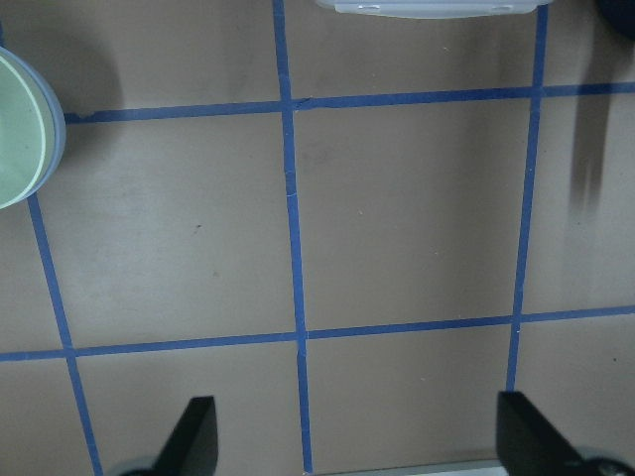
point (314, 350) observed depth (meters)	0.50
distance from camera to point (317, 230) (meters)	0.46
distance from camera to point (303, 287) (meters)	0.48
